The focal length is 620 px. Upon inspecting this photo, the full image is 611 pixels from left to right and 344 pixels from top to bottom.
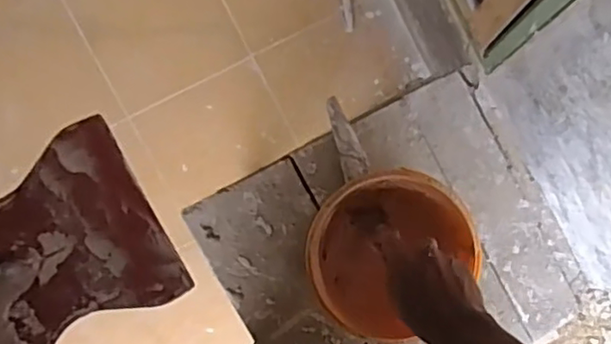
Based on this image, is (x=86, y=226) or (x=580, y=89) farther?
(x=580, y=89)

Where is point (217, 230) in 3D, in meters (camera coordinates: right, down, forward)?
(-0.099, 0.070, 0.741)

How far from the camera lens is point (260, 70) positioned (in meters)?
1.868

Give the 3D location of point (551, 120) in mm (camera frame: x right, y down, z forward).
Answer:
(466, -99, 1142)

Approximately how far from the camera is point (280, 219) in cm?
74.3

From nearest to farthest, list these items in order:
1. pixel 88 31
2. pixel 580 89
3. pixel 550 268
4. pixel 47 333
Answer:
pixel 47 333
pixel 550 268
pixel 580 89
pixel 88 31

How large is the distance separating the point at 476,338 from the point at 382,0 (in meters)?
1.482

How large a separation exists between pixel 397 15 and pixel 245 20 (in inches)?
17.09

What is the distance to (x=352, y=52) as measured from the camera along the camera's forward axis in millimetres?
1861

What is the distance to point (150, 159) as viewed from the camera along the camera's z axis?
1.848 m

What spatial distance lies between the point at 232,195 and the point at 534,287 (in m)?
0.384

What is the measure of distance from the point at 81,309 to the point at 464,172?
0.485m

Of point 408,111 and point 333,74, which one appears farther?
point 333,74

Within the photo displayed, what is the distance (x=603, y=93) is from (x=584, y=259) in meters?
0.498

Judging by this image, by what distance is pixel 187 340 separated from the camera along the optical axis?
72.98 inches

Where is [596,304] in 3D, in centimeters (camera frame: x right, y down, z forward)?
(91.7, 41.3, 181.2)

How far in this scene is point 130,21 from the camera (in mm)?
1857

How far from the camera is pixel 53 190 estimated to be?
38.7 cm

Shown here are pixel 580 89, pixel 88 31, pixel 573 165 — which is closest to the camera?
pixel 580 89

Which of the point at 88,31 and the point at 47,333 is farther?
the point at 88,31

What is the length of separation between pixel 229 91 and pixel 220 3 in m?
0.242

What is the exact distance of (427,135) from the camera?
745 mm

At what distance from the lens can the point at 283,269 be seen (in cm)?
74.0
